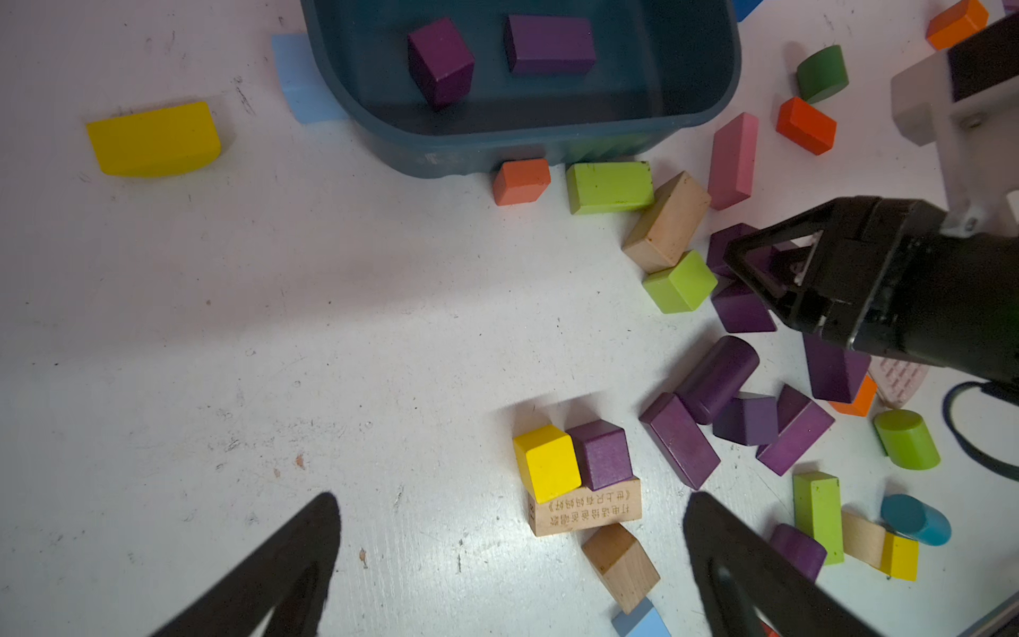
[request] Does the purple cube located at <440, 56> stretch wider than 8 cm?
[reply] no
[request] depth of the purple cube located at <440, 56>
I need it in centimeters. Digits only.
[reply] 20.4
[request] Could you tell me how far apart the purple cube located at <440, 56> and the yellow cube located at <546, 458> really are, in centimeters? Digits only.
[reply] 22.4
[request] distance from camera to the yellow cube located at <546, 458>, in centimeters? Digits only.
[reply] 20.5
